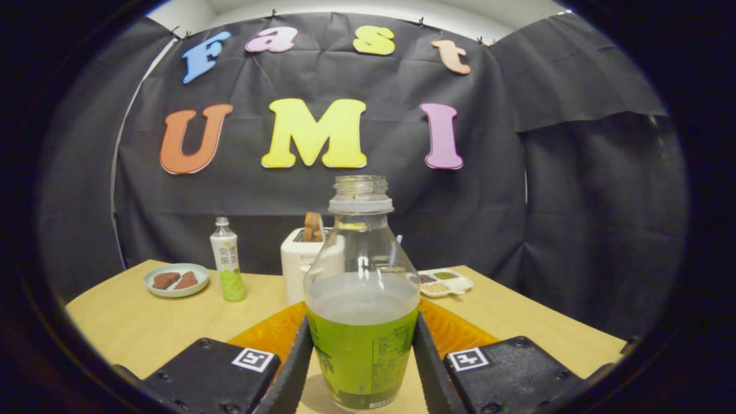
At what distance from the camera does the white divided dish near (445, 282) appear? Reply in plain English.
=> About 53.5 cm.
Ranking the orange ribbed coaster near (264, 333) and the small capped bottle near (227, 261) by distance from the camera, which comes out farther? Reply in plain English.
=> the small capped bottle
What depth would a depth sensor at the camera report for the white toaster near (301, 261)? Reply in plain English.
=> 38.1 cm, roughly.
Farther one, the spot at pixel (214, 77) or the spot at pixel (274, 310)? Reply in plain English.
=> I think the spot at pixel (214, 77).
